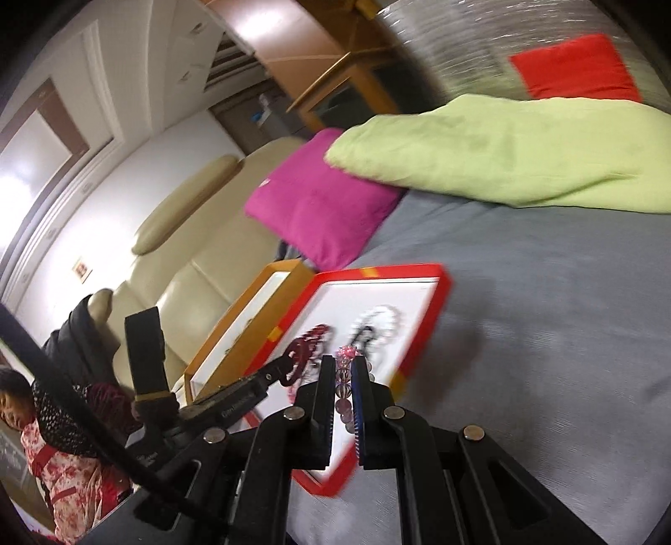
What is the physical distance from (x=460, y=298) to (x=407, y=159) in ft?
0.83

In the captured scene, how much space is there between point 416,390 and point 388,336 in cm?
7.3

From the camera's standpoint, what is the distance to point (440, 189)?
1.220 ft

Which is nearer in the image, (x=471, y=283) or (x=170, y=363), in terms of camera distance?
(x=471, y=283)

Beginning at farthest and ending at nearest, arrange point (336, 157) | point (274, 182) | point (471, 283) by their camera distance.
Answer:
point (274, 182)
point (336, 157)
point (471, 283)

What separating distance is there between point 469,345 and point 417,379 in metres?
0.06

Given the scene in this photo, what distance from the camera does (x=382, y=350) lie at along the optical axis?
274mm

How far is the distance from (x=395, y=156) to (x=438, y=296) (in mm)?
269

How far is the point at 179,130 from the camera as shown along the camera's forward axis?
2904 millimetres

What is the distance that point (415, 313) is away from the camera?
28.0 cm

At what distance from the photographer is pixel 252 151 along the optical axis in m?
3.72

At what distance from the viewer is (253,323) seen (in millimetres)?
441

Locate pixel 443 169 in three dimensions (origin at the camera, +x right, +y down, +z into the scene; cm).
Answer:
(15.9, -19.4, 33.9)

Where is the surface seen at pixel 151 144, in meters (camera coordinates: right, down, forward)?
(-2.941, -2.353, 2.678)

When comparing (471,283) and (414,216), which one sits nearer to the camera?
(471,283)

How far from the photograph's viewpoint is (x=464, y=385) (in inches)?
7.78

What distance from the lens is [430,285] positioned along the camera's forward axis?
0.29 metres

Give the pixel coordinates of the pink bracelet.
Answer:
(344, 387)
